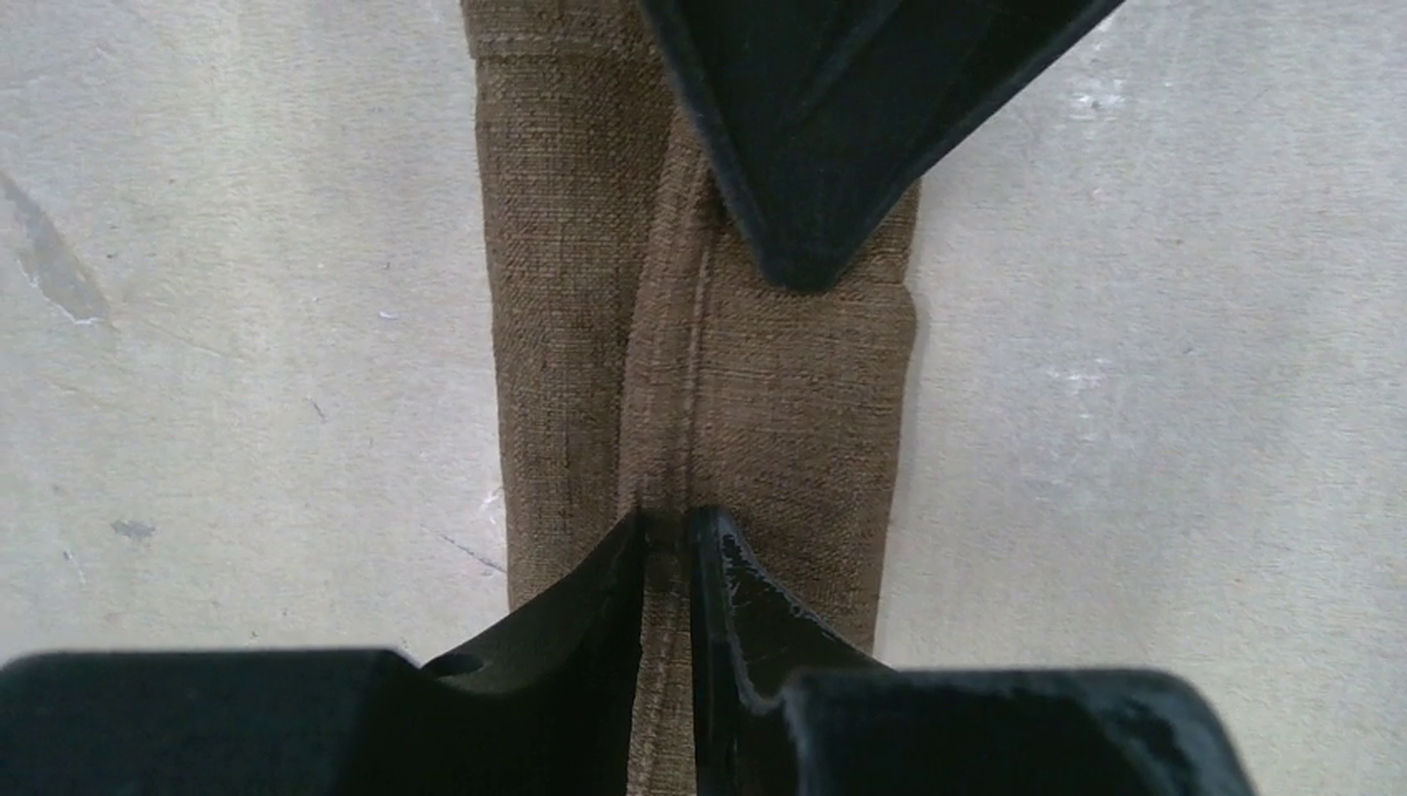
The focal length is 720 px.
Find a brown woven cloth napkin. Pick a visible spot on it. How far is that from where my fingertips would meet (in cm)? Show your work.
Where the fingertips would meet: pixel (676, 526), depth ≈ 14.8 cm
Brown woven cloth napkin: pixel (701, 388), depth ≈ 13.7 cm
Ahead = object depth - fingertip depth = 13.7 - 14.8 = -1.1 cm
Right of the fingertips ≈ 0.5 cm
Down from the fingertips ≈ -2.8 cm
Straight-line distance = sqrt(ahead^2 + right^2 + down^2) = sqrt((-1.1)^2 + 0.5^2 + (-2.8)^2) = 3.0 cm
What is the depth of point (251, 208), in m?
0.149
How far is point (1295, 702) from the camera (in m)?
0.159
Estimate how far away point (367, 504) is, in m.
0.166
